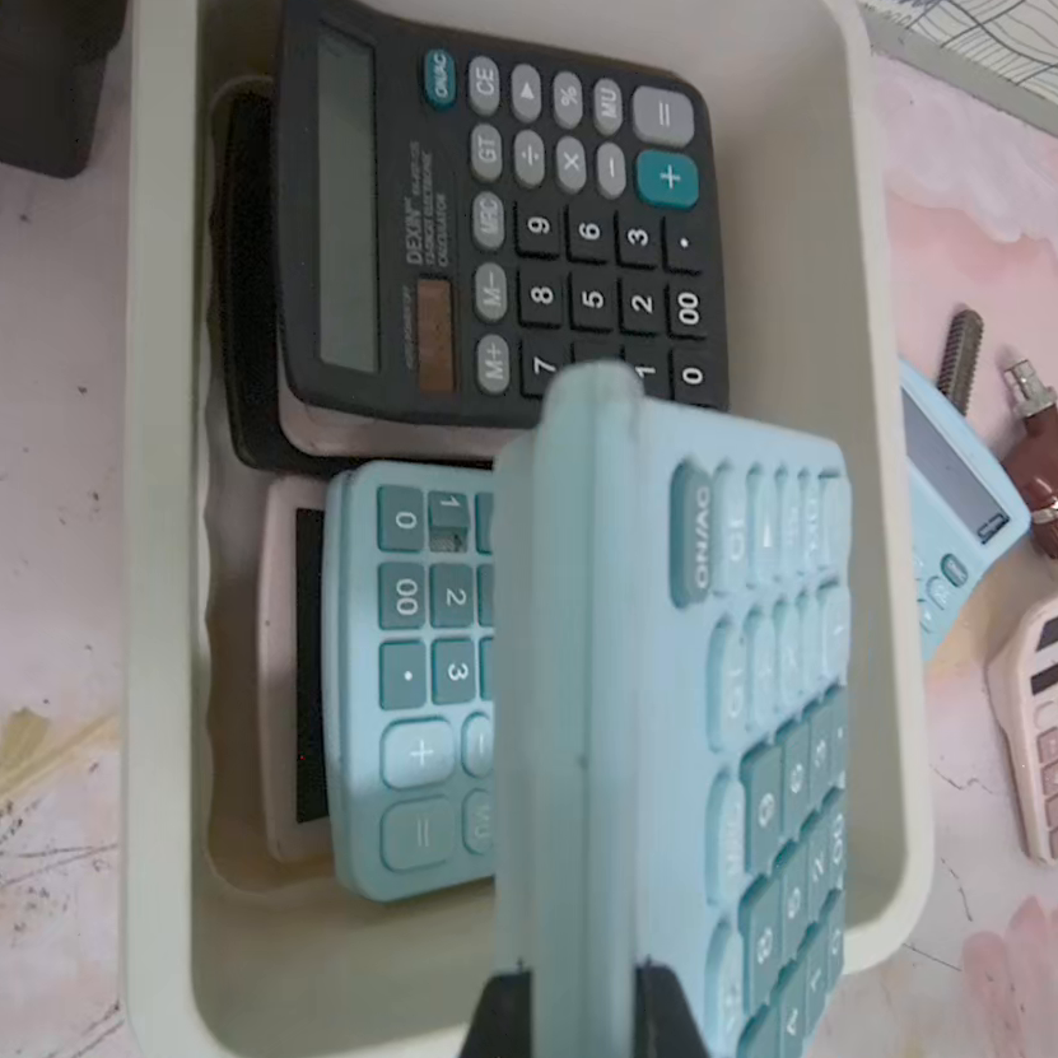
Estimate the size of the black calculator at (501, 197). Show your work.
Real size ≈ 11.9 cm
Endpoints: (501, 40), (501, 425)
Size in the image = 425 - 40 = 385 px
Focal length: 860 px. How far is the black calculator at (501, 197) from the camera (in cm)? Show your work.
Depth = focal length × real size / size in the image = 860 × 11.9 / 385 = 26.6 cm
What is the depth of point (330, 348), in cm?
24.1
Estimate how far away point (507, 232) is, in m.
0.272
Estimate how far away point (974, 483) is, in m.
0.434
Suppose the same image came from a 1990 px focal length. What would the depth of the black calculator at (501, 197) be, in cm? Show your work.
Depth = focal length × real size / size in the image = 1990 × 11.9 / 385 = 61.5 cm
